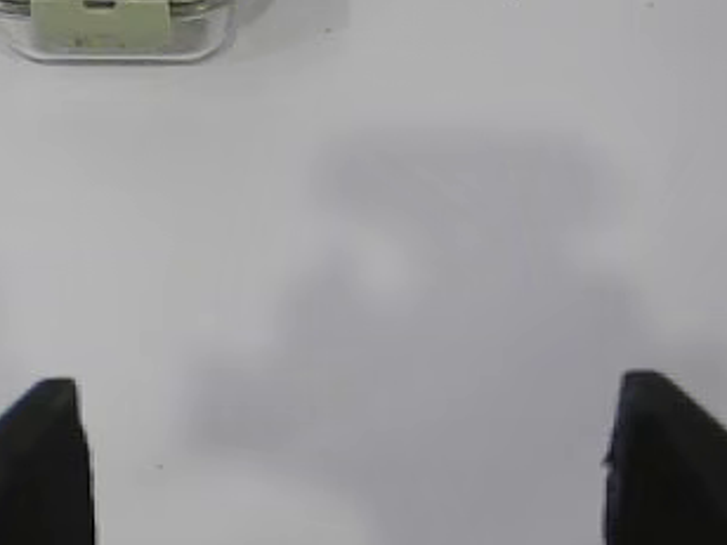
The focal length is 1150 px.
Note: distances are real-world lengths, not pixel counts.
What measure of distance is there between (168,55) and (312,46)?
0.190 ft

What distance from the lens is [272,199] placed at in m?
0.418

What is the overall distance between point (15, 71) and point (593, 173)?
8.78 inches

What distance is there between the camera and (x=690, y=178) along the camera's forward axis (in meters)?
0.436

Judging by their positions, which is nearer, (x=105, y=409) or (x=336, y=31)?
(x=105, y=409)

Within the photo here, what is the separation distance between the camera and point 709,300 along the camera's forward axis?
409 mm

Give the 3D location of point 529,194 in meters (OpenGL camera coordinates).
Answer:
(0.062, 0.029, -0.427)

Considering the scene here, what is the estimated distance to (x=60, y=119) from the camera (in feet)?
1.407

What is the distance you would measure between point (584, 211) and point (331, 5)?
0.135 meters

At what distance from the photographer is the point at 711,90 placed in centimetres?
46.0

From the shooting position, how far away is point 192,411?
37.4cm

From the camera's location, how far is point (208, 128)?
0.432 meters

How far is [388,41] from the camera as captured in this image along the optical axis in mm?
461

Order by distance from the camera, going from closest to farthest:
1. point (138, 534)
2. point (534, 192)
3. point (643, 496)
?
point (643, 496)
point (138, 534)
point (534, 192)

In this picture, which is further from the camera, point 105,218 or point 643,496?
point 105,218

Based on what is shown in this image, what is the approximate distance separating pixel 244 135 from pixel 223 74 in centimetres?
3.1

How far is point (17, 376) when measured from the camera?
37.6cm

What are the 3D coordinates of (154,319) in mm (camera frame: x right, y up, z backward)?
(-70, -16, -390)

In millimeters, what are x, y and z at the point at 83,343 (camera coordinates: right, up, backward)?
(-92, -23, -383)

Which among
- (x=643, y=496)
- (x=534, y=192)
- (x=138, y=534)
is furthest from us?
(x=534, y=192)

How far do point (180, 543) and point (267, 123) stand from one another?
6.37 inches

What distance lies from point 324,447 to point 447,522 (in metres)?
0.045
